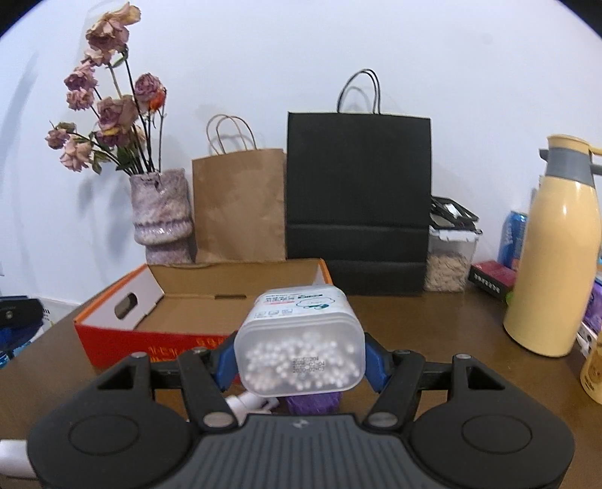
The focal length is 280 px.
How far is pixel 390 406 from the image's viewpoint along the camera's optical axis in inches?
2.42

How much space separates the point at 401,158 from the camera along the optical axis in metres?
0.429

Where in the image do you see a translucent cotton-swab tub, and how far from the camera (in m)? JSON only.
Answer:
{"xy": [301, 342], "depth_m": 0.111}

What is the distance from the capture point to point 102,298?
0.332 metres

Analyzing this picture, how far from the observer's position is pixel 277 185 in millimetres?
520

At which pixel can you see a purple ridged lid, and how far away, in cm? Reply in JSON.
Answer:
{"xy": [312, 403], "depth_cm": 24.2}

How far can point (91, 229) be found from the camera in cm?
66.7

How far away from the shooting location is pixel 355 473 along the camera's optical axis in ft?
0.132

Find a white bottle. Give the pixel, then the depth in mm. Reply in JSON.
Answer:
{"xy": [250, 401], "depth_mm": 239}

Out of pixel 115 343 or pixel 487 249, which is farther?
pixel 487 249

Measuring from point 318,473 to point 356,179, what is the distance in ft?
1.527

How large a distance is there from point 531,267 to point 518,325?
92 mm

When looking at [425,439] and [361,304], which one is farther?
[361,304]

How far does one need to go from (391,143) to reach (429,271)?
0.815 ft

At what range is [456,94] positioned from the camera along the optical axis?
0.459 meters

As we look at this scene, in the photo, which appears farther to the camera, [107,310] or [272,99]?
[272,99]

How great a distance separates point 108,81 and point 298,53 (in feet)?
1.785

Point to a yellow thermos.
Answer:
[557,263]

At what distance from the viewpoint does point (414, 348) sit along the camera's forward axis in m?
0.348

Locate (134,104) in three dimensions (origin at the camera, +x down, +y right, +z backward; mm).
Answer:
(-298, -297, -364)

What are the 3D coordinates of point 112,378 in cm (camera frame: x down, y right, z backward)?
(3.3, -5.8, -6.7)
